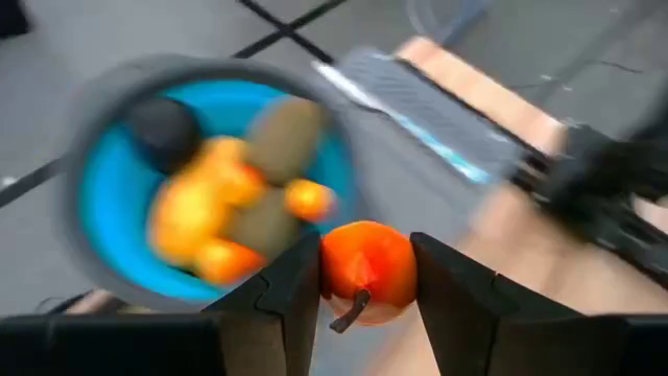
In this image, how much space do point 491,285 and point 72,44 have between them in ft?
7.41

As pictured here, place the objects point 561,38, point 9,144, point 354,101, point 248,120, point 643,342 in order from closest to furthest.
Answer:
point 643,342, point 248,120, point 354,101, point 9,144, point 561,38

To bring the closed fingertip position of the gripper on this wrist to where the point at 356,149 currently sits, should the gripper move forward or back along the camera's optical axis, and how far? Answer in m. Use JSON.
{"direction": "forward", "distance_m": 0.138}

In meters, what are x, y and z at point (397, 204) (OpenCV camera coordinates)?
(0.057, 0.012, 0.323)

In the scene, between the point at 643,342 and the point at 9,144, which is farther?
the point at 9,144

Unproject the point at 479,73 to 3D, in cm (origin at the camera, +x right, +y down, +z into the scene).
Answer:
(27.6, -22.8, 65.1)

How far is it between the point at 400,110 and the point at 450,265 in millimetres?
321

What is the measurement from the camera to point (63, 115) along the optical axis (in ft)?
4.88

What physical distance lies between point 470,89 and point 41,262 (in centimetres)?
147.7

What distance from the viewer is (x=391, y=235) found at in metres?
0.10

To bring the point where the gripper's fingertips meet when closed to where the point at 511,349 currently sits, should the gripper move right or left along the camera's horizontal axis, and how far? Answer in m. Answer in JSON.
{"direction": "right", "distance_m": 0.019}

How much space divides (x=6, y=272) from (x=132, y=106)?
4.566 feet

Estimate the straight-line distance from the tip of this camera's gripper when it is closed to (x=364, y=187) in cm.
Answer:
12.7

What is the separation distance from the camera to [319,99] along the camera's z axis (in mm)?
268

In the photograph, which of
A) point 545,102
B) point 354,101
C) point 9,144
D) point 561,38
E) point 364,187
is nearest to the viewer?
point 364,187

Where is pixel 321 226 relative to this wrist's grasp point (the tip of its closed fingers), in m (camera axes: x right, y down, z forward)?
(-0.021, 0.006, 0.139)

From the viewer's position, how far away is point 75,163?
8.66 inches

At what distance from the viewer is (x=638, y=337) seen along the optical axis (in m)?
0.04

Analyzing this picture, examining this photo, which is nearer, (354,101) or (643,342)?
(643,342)

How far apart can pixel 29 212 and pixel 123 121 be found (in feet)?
4.74

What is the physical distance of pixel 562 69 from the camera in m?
2.01

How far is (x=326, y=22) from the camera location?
1983 mm

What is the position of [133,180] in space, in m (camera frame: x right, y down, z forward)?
(-0.156, -0.008, 0.256)

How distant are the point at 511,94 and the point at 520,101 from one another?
2.1 centimetres

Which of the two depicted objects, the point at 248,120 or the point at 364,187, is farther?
the point at 248,120

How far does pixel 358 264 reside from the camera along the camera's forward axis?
9.4cm

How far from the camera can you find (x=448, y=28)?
2.00 meters
